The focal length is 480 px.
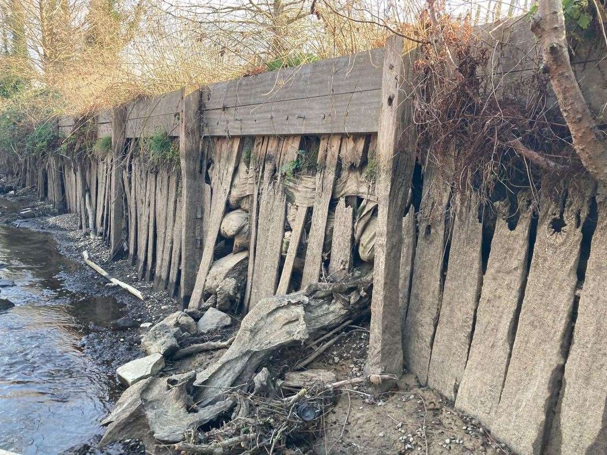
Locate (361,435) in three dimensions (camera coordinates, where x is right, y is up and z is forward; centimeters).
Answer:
(37, -134, 311)

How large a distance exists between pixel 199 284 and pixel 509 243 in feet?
12.8

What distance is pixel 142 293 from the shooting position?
706 centimetres

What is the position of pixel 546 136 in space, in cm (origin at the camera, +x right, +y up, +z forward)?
(137, 51, 271)

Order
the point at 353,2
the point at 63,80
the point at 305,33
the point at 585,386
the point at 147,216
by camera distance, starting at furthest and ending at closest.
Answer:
the point at 63,80
the point at 147,216
the point at 305,33
the point at 353,2
the point at 585,386

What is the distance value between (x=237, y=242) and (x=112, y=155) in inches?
192

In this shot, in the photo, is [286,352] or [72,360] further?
[72,360]

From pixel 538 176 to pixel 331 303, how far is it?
1.83 m

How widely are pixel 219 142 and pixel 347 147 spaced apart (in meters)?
2.43

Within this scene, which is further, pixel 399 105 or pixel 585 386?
pixel 399 105

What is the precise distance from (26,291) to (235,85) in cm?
468

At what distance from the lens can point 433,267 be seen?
3.37 meters

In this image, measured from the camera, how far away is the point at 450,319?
10.6 ft

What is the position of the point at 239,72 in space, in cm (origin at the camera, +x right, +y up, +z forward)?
(-74, 181, 563)

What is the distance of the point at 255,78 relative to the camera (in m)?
5.13

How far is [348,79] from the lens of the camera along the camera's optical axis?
3902 mm

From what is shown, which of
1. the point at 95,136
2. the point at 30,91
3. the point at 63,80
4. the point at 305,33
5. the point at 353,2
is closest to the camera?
the point at 353,2

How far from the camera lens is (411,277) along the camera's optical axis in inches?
139

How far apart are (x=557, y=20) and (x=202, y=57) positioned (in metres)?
4.96

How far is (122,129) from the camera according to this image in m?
8.52

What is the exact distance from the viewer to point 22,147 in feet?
50.1

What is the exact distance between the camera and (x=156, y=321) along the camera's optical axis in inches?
239

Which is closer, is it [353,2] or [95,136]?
[353,2]
